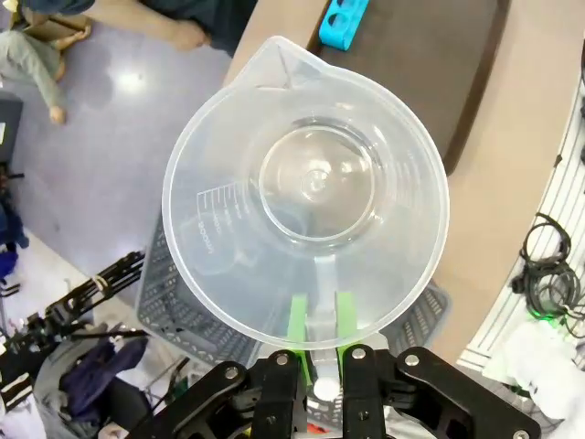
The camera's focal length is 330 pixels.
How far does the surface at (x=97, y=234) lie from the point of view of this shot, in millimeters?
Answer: About 1798 millimeters
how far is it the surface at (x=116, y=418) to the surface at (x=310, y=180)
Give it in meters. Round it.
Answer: About 2.04 meters
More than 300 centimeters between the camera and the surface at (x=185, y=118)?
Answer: No
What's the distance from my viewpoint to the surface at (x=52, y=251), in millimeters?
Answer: About 1928 millimeters
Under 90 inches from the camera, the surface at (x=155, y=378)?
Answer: Yes
